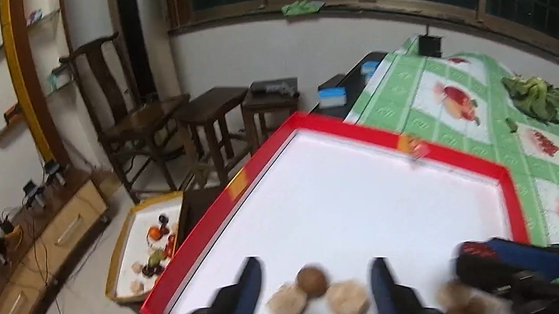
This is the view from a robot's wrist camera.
### Which way should the leafy green vegetable located at (534, 97) slide to get closer to the centre of the photo, left or right?
left

### If the photo were read like a map with north at the top, which of the round brown fruit located at (313, 281) or the leafy green vegetable located at (534, 97) would be further north?
the leafy green vegetable

### Using column numbers that increase to the right, is the column of the round brown fruit located at (313, 281) the bigger number compared with the leafy green vegetable located at (534, 97)?
no

